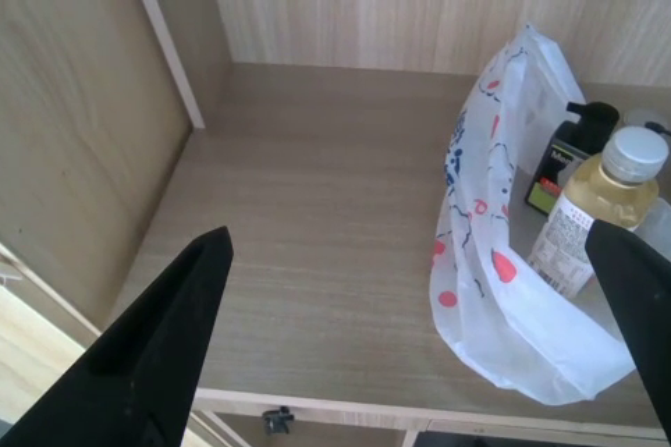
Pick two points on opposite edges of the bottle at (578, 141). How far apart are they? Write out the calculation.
Actual size ≈ 12.7 cm
Endpoints: (543, 212), (598, 102)
Size in the image = √((598 - 543)² + (212 - 102)²) = 123 px
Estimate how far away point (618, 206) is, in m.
0.34
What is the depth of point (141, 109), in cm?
48.3
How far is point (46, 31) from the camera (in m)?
0.35
